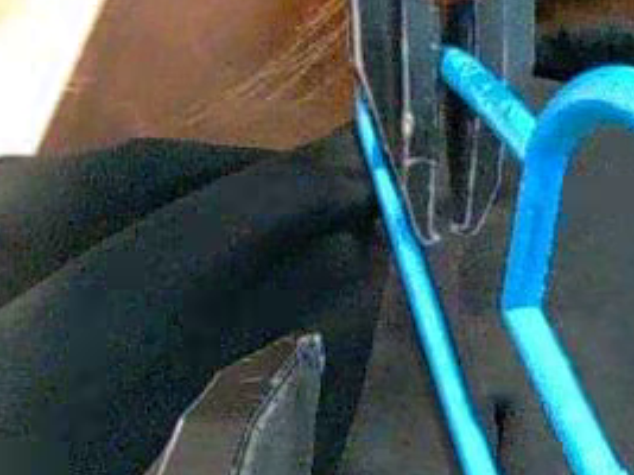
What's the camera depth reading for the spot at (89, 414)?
roughly 9.6 inches
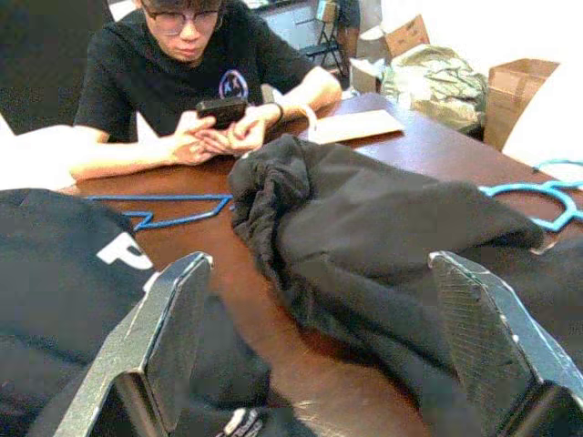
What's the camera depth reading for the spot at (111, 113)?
roughly 31.0 inches
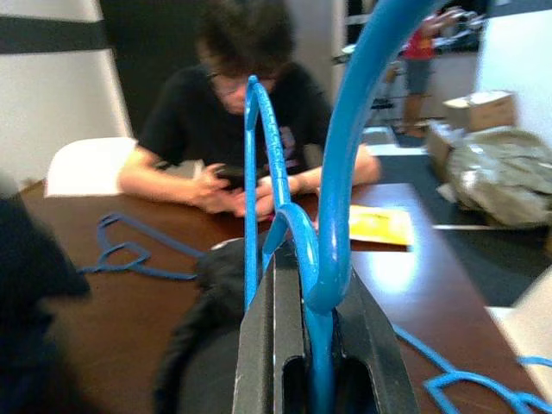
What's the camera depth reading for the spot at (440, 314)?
roughly 15.3 inches
